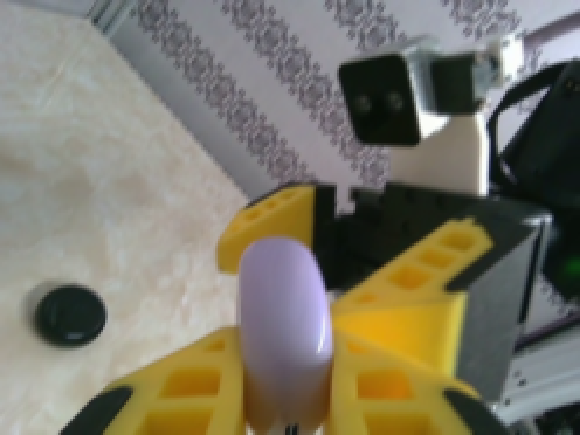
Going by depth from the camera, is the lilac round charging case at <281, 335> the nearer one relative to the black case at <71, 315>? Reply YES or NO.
YES

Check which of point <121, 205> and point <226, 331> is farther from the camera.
Probably point <121, 205>.

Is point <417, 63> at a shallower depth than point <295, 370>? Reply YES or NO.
NO

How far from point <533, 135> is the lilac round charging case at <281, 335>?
Around 179mm.

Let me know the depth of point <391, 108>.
Roughly 152mm from the viewpoint.

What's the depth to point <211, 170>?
It's roughly 610mm from the lens.

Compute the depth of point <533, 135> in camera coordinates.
178mm or so.

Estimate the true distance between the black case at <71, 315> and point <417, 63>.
Around 277mm, point to point.

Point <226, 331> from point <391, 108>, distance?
About 116mm.

